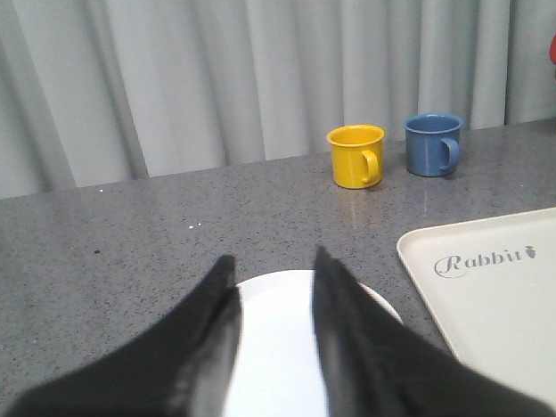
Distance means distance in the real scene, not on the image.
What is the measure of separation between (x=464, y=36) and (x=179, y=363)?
72.7 centimetres

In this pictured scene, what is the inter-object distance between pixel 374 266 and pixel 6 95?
1.953 ft

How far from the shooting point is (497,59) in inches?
26.32

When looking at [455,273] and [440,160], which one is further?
[440,160]

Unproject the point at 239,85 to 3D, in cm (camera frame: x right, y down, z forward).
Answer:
(-6.1, -19.4, 68.0)

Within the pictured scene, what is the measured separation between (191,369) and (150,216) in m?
0.559

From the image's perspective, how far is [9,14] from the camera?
1.994 ft

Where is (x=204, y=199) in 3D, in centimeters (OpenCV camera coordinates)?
(-10.6, -1.4, 63.2)

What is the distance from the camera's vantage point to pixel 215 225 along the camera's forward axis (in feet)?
1.841

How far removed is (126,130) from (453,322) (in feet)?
1.860

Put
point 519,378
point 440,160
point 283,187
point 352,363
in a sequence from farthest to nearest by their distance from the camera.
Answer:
1. point 283,187
2. point 440,160
3. point 519,378
4. point 352,363

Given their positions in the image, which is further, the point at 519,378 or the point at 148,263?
the point at 148,263

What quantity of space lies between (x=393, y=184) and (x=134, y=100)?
1.321 ft

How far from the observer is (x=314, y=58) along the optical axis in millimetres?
665

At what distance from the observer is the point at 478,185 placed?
0.561 metres

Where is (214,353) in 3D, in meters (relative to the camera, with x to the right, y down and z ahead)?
(-0.012, 0.028, 0.086)

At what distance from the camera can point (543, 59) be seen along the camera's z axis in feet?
2.236

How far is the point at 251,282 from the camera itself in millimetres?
419

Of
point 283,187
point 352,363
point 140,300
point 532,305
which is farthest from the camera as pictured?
point 283,187

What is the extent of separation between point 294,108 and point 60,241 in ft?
1.266

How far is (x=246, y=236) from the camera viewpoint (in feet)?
1.732

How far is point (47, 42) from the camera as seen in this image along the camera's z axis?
0.619 meters

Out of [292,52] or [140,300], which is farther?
[292,52]
